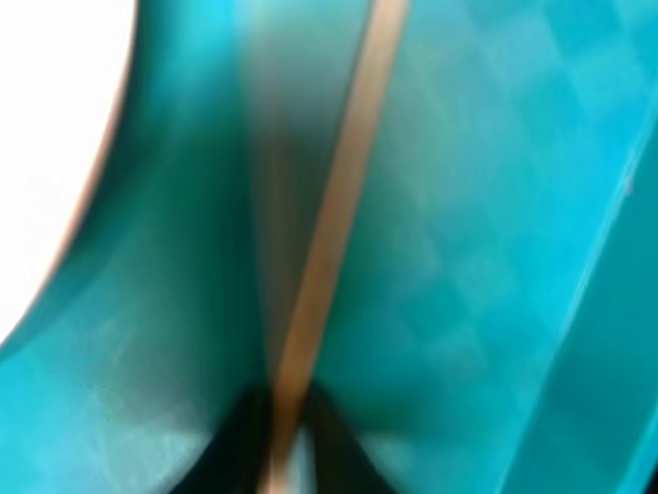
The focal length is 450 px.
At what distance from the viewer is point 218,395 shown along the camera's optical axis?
3.76 inches

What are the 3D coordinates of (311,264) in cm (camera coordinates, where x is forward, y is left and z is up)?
(9.1, 0.4, -0.4)

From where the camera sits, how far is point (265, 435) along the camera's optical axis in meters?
0.096

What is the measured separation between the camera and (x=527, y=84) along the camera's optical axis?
89mm

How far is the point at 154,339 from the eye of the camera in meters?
0.092

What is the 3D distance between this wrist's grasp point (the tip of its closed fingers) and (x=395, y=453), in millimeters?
27

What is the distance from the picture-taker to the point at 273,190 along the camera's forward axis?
8.9 cm

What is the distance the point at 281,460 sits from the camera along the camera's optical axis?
0.097 meters

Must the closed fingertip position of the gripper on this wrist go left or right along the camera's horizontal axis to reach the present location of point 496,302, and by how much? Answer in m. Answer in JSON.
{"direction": "right", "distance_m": 0.044}

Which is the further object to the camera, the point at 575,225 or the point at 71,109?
the point at 575,225

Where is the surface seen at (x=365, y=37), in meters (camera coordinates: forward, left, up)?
(0.085, -0.007, 0.040)

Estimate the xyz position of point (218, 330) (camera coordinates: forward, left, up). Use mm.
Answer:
(93, 24, -18)

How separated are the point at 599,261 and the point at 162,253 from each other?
0.292 ft

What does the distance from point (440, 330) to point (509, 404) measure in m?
0.023

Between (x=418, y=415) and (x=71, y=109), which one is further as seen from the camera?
(x=418, y=415)

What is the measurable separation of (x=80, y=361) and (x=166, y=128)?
0.176 ft

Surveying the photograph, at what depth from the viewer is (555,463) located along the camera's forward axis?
0.096 meters

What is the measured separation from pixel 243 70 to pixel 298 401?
6.9 cm

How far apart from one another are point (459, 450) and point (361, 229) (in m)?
0.054

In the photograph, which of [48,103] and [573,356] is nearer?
[48,103]

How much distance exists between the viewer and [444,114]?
0.089 metres

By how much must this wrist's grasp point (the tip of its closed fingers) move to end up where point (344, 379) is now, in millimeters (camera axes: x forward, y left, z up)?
(1, -13, 6)

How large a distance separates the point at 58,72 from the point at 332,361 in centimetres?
7.5

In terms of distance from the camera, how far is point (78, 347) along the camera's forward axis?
91 mm
